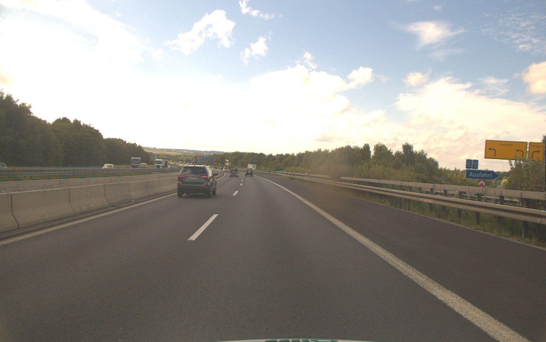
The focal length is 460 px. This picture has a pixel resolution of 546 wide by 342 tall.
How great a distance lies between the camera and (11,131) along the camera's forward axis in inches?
2928

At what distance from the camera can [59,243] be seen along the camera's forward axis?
9.40m

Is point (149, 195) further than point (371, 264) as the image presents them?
Yes

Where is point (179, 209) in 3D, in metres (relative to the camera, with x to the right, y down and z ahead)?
(-3.74, 1.52, 17.58)

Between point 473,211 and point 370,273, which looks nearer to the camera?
point 370,273

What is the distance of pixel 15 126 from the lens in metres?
77.5

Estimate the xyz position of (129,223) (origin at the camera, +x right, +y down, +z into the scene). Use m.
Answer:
(-4.17, 1.49, 12.96)

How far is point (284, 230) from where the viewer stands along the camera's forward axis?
11.9 meters

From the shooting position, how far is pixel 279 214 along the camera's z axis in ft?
53.2

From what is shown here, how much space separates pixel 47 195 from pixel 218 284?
9.29 meters

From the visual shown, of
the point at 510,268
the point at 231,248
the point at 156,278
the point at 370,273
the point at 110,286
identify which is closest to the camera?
the point at 110,286

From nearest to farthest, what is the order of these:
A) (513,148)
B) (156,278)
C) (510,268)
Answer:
(156,278) < (510,268) < (513,148)

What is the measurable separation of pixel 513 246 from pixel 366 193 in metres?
20.4

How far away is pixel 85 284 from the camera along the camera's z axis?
20.3 feet

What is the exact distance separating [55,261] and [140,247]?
1.82 meters

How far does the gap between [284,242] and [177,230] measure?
10.8 feet

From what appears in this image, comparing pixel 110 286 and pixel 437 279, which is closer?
pixel 110 286

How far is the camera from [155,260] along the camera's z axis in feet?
25.6

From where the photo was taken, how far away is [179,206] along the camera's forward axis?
62.8ft

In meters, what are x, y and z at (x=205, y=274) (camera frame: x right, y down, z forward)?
(-1.07, 1.52, 6.88)

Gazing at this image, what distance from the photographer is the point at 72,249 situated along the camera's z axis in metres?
8.73

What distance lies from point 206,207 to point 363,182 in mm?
14906

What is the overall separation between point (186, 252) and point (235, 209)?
31.1 ft
